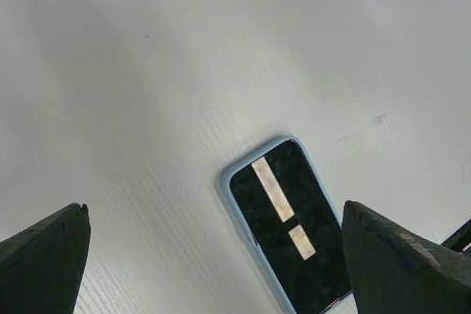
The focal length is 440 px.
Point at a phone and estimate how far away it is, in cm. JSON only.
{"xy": [273, 190], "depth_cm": 34.6}
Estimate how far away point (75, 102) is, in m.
0.305
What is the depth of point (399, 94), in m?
0.397
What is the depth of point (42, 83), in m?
0.297
